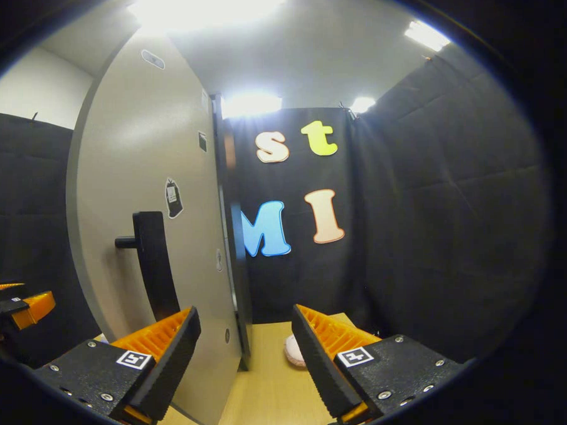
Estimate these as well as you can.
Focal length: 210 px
camera-to-point column 241, row 110 distance (inches) ... 45.6
point column 397, row 188 observed depth (inches) ... 30.9
direct distance point column 130, row 346–point column 370, row 280 (inches) ... 38.6
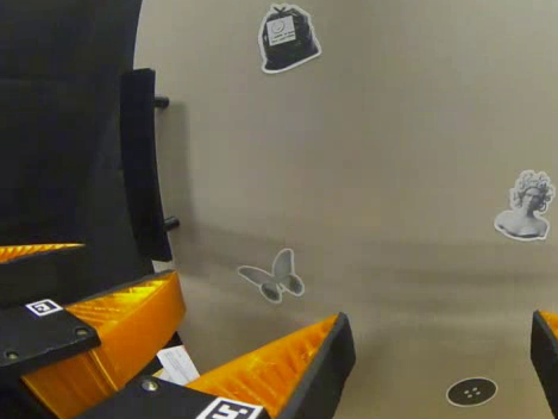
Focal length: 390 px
camera-to-point column 519, row 105 distance (inches) ... 7.5
point column 556, row 263 observed depth (inches) ... 8.1
direct distance point column 519, row 105–point column 545, row 264 (inches) ... 5.0
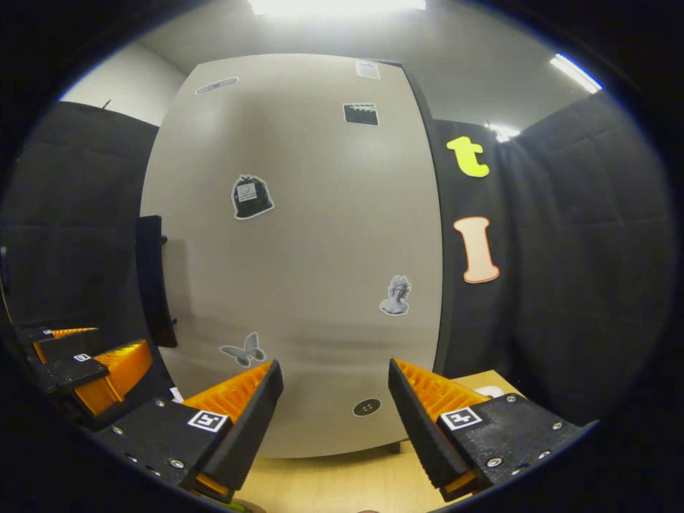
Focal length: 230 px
camera-to-point column 491, row 147 distance (inches) ... 33.1
point column 479, row 360 observed depth (inches) ... 25.4
direct distance point column 491, row 147–point column 479, row 360 (inches) ... 43.4
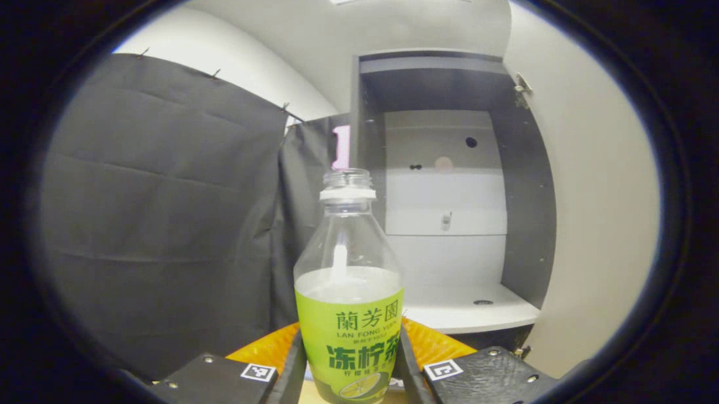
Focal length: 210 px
camera-to-point column 300, row 56 distance (inches) ... 81.8
point column 261, row 251 observed depth (inches) ... 40.8
direct distance point column 353, row 338–point column 283, row 98 (inches) ... 103.3
